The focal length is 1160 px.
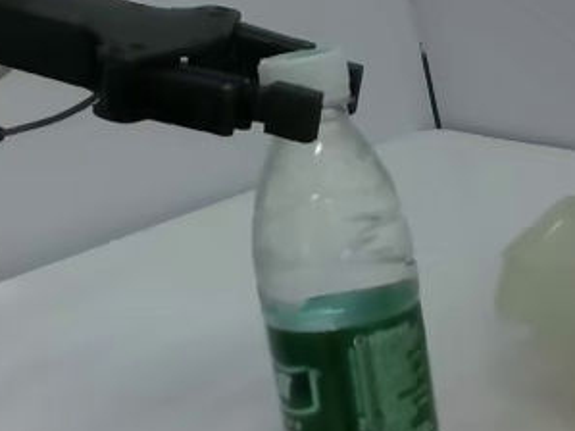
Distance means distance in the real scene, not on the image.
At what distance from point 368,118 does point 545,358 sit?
1.576ft

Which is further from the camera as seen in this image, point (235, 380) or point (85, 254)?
point (85, 254)

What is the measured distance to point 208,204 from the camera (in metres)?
0.95

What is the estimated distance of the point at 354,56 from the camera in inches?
38.67

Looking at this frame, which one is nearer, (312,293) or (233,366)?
(312,293)

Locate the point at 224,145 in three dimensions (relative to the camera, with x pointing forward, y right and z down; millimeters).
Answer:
(950, -52, -58)

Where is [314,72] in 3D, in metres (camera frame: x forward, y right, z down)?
(0.405, 0.009, -0.050)

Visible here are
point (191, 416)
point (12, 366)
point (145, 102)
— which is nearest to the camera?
point (145, 102)

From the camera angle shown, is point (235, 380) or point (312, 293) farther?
point (235, 380)

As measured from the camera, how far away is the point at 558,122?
863mm

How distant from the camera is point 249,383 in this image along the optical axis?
1.954 feet

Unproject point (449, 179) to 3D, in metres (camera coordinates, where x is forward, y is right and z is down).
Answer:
(0.863, 0.119, -0.026)

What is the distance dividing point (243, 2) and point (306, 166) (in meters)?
0.55

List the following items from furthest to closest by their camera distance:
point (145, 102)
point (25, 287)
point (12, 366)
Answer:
point (25, 287) → point (12, 366) → point (145, 102)

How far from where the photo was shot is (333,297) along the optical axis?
0.41m

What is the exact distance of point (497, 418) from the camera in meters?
0.50

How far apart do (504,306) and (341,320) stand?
0.391 ft

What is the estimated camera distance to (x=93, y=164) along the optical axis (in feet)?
2.97

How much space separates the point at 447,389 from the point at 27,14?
0.26 m

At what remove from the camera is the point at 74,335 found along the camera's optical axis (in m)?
0.73

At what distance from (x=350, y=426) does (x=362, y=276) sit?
2.18 inches

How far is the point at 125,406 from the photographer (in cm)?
60.5
